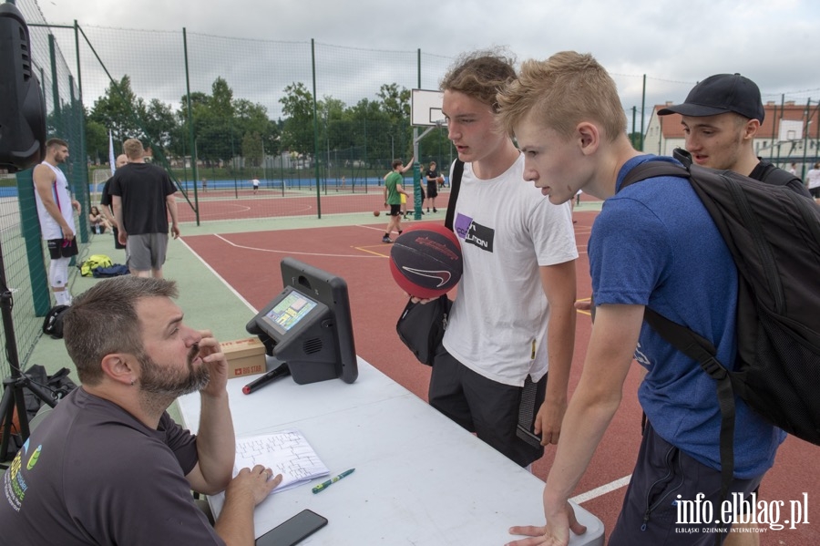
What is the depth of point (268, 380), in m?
2.439
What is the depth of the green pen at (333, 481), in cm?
164.1
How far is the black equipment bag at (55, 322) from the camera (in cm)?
524.2
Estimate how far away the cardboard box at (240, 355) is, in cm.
252.0
